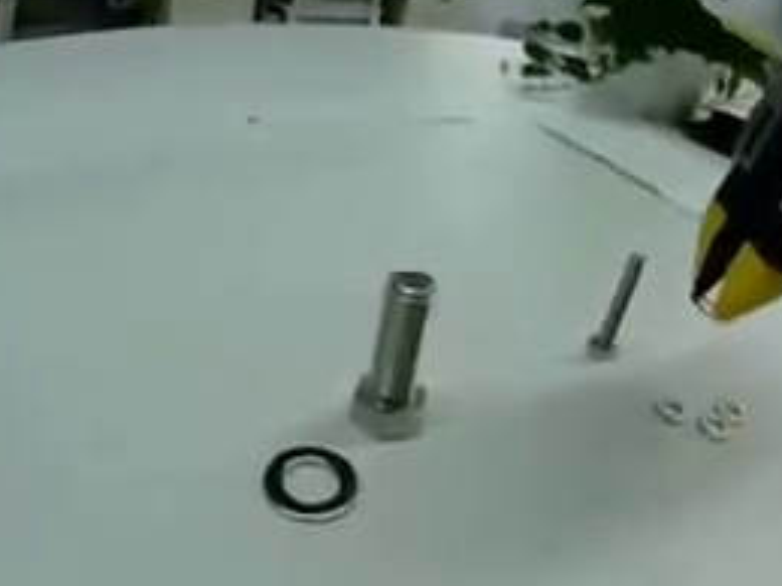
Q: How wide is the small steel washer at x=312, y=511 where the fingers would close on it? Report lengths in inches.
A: approximately 1.4 inches
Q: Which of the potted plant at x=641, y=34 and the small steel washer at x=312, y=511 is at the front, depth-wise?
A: the small steel washer
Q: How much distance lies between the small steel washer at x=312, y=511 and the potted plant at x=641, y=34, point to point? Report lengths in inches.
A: approximately 36.9 inches
